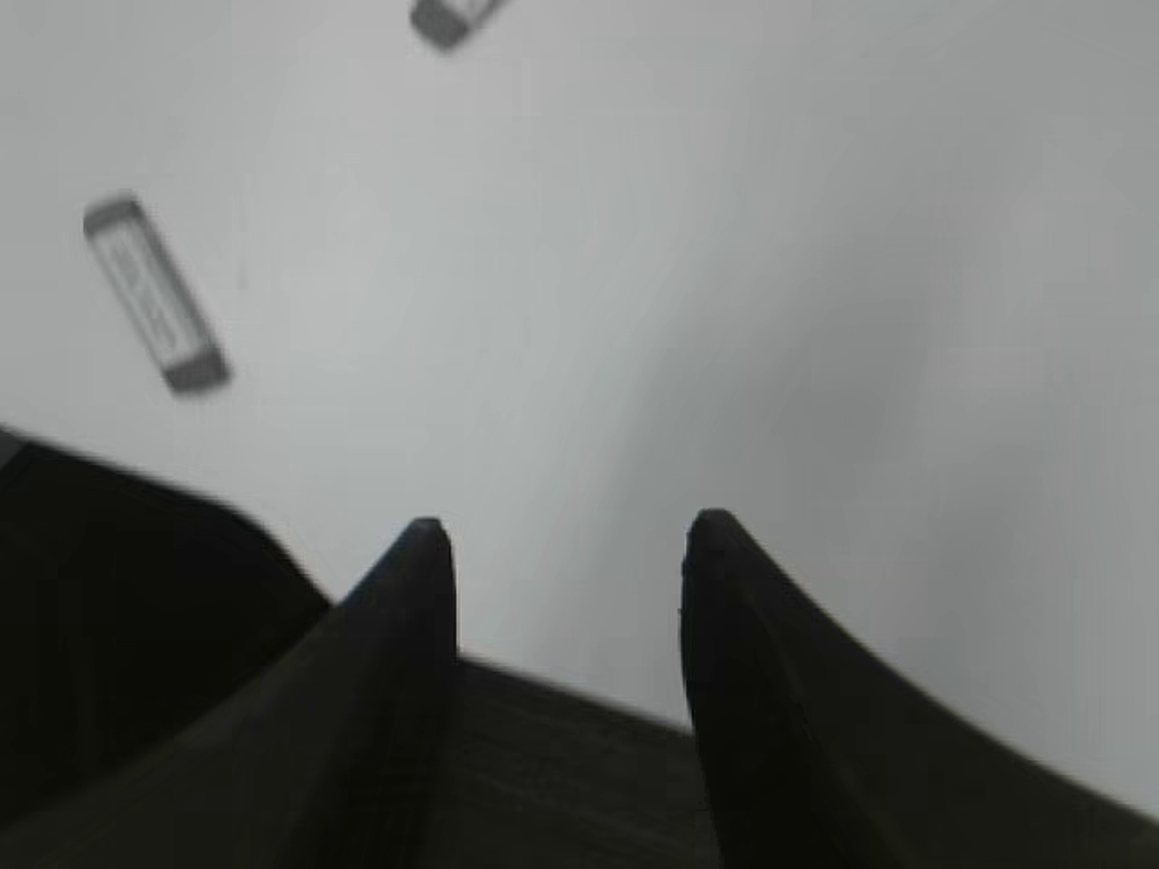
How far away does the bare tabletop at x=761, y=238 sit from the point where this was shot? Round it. Approximately 0.27 m.
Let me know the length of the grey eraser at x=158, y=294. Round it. Approximately 0.06 m.
